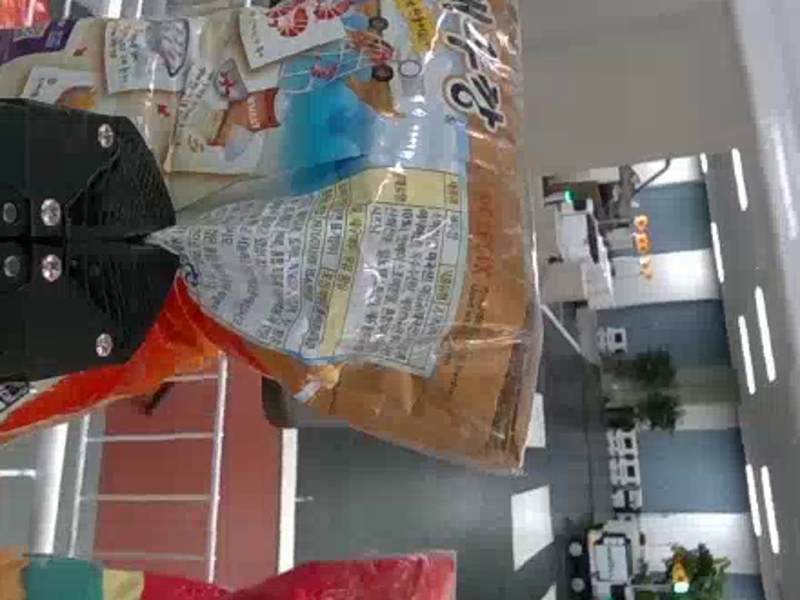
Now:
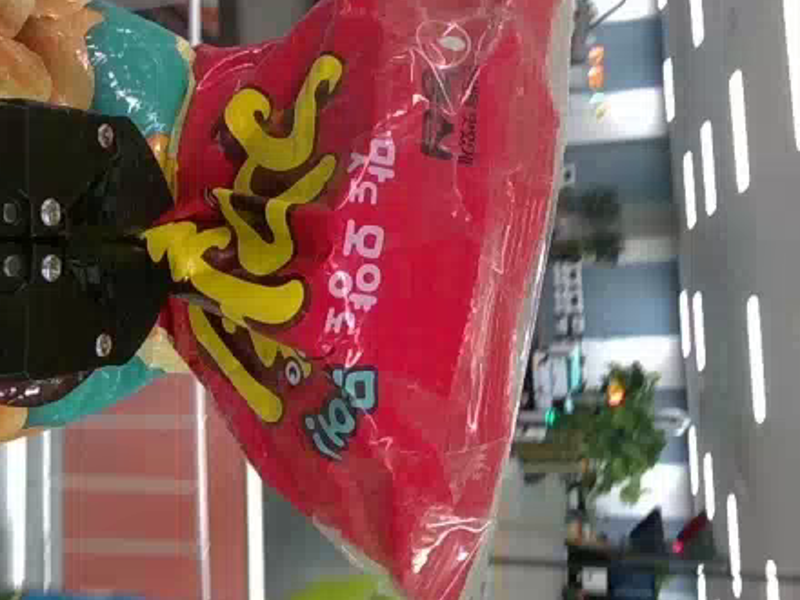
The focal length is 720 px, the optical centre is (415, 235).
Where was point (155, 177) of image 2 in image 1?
on the gripper
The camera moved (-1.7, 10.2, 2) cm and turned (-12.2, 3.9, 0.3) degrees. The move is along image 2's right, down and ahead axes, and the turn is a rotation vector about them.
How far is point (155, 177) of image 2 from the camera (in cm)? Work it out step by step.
In image 1: it moves with the camera, so can't triangulate
Estimated depth ≈ 16.9 cm
